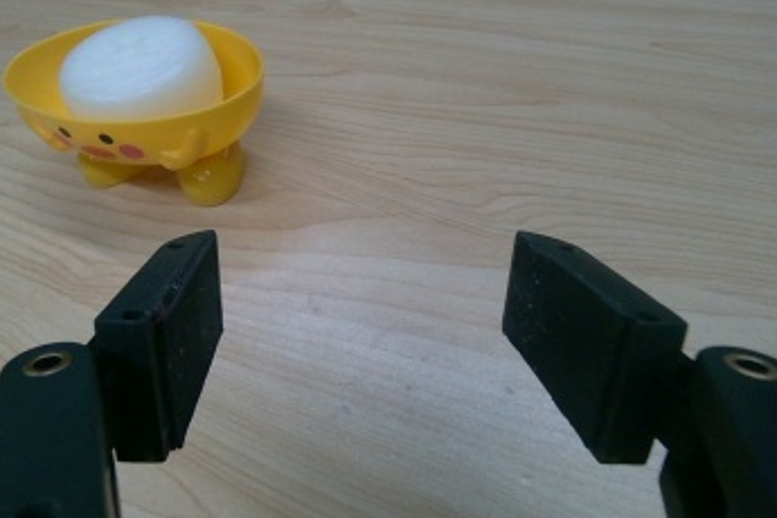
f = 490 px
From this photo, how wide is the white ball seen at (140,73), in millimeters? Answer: Roughly 63 millimeters.
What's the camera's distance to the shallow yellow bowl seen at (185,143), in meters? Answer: 0.194 meters or so.
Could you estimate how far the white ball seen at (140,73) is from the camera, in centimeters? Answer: It's roughly 19.2 centimeters from the lens.
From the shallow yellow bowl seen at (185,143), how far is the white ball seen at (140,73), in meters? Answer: approx 0.033 meters
